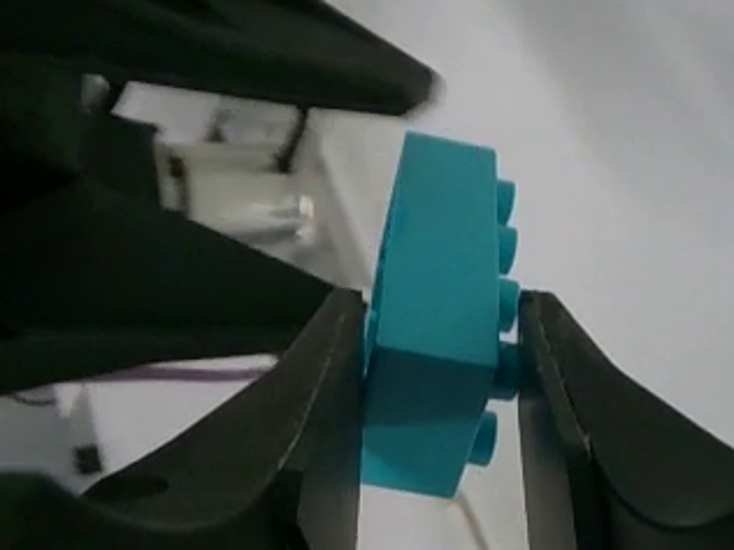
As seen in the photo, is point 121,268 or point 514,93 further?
point 514,93

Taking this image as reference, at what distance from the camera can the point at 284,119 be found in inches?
23.08

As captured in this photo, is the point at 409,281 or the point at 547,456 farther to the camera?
the point at 409,281

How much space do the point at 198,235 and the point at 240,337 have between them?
32 millimetres

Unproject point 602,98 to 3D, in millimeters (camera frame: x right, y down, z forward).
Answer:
(100, -75, 376)

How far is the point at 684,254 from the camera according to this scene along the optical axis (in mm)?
349

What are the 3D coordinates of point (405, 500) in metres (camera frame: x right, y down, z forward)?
(0.022, 0.122, 0.518)

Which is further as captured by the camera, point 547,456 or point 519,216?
point 519,216

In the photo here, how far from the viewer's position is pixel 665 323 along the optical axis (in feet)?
1.183

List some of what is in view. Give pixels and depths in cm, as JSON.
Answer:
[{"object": "cyan brick", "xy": [433, 216], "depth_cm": 15.8}]

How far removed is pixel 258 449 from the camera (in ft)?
0.287

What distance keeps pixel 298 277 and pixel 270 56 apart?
61mm

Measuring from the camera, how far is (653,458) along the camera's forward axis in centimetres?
8.0

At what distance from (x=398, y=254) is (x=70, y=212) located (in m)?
0.084

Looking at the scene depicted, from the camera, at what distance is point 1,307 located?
170mm

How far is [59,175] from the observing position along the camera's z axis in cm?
20.8

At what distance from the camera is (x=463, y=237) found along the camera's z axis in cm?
15.4

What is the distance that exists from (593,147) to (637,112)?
0.028m
